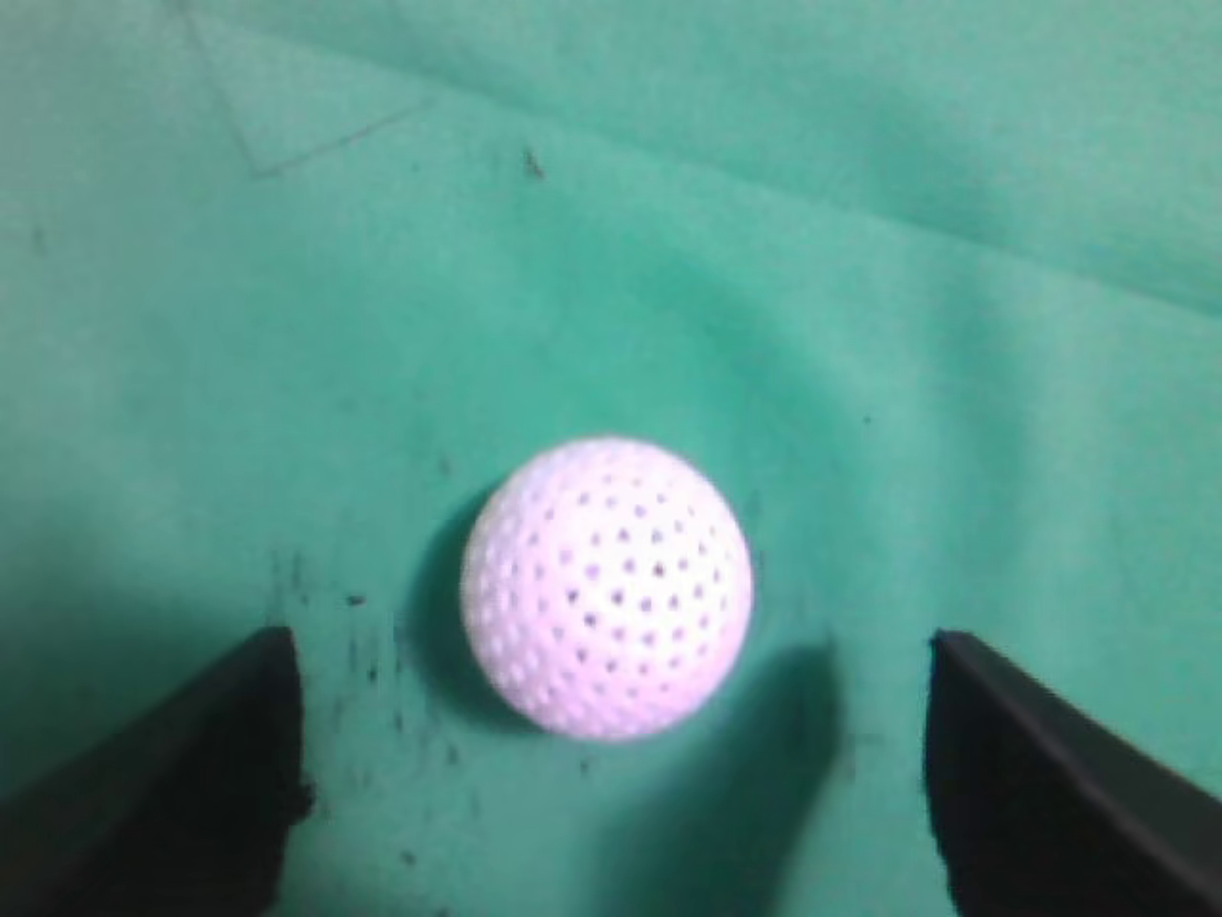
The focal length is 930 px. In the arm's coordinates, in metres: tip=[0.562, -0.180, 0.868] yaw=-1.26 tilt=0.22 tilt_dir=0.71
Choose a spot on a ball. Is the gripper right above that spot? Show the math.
Ball: at (606, 587)
Going straight down, the gripper lands at: (606, 620)
Error right in the image ~ 0.001 m
Error up in the image ~ 0.005 m
Image right, in the arm's axes = (cos(yaw), sin(yaw)) = (cos(-1.26), sin(-1.26)) = (0.306, -0.952)
Image up, in the arm's axes = (-sin(yaw), cos(yaw)) = (0.952, 0.306)
Move = error right * image right + error up * image up = 0.001 * (0.306, -0.952) + 0.005 * (0.952, 0.306) = (0.005, 0.001) m
Target = tip + move = (0.562, -0.180) + (0.005, 0.001) = (0.567, -0.179) m
Length of the move = sqrt(0.005**2 + 0.001**2) = 0.005 m
Lined up (within 0.02 m)? 0.005 < 0.02, so yes
